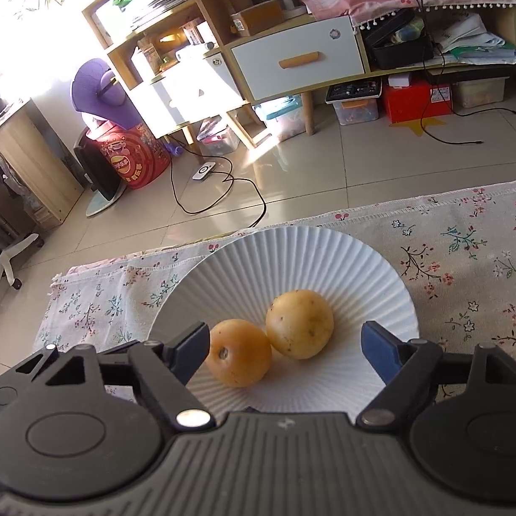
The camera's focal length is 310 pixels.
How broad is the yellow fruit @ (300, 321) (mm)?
48 millimetres
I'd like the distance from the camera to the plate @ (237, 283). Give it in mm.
270 millimetres
